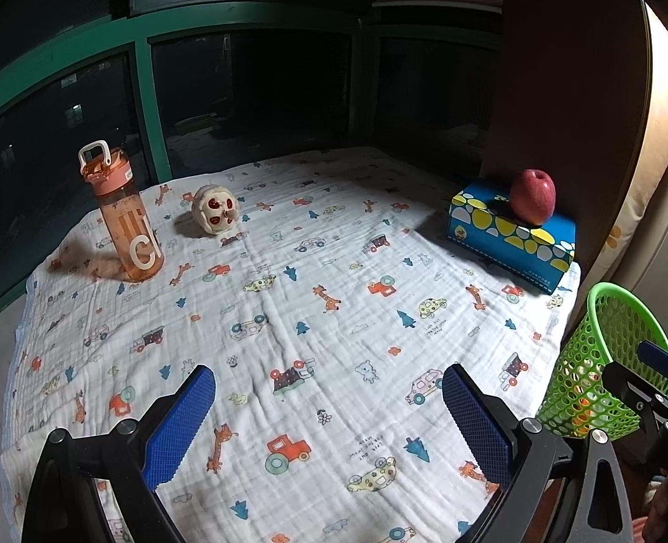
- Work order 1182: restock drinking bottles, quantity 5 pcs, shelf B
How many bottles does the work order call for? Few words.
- 5 pcs
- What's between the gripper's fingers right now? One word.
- Nothing
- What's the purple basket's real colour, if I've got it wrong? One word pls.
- Green
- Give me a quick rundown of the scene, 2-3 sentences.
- A table is covered with a white cloth printed with vehicles, animals and trees. On it are an orange-tinted bottle, a round whitish object with dark red spots, and a blue patterned box with an apple on top. A plastic basket stands off to the right, and dark windows with green frames are behind the table.
- Of the patterned cloth at (281, 297) and pixel (335, 353), which sits deeper in the scene? Tell me briefly.
- The farther one is the patterned cloth at (281, 297).
- depth of pixel (128, 443)
Tell me briefly.
- Close to 52 mm.
- Which object has the greater depth, pixel (389, 186) or the point at (214, 209)? Tell me briefly.
- Pixel (389, 186) is deeper.
